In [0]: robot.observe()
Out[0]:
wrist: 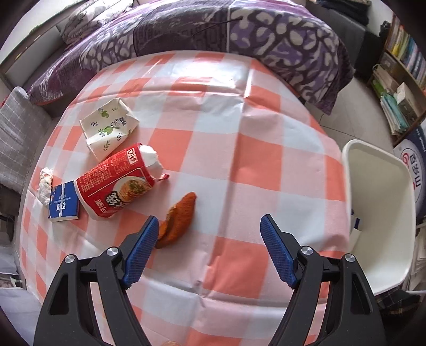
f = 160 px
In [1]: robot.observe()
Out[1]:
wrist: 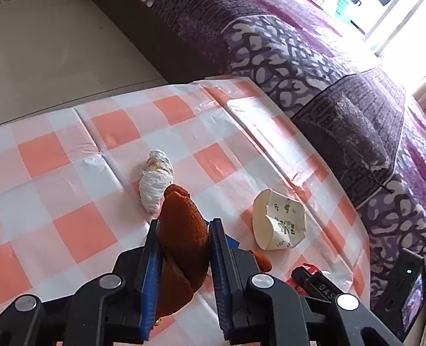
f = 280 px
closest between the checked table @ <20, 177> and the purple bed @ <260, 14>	checked table
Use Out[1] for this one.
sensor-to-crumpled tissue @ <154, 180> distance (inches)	12.9
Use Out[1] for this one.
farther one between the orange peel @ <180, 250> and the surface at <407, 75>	surface at <407, 75>
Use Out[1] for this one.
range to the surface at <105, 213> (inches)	11.9
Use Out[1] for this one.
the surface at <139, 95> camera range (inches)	16.8
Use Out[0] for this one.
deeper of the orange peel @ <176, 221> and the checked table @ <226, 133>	checked table
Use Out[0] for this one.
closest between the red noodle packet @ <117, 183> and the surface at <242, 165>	red noodle packet @ <117, 183>
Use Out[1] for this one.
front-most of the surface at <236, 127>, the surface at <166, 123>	surface at <166, 123>
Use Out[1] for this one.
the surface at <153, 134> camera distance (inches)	15.6
